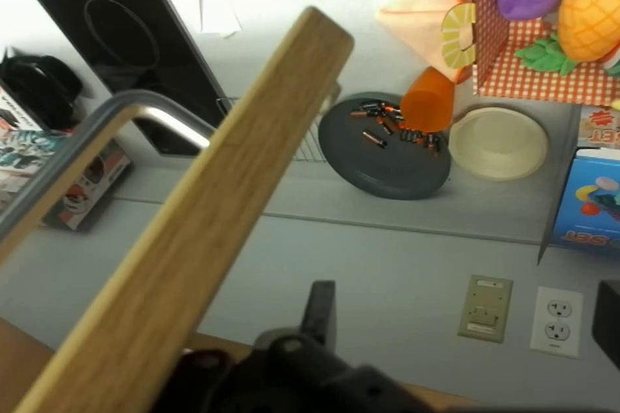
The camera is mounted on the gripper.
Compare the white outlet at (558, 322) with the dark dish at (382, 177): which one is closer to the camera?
white outlet

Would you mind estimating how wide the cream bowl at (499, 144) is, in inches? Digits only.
6.3

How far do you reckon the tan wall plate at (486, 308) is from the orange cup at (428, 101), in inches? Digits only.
13.9

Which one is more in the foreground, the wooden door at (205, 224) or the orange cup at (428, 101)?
wooden door

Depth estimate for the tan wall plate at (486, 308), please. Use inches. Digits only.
31.9

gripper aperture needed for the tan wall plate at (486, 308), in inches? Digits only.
2.9

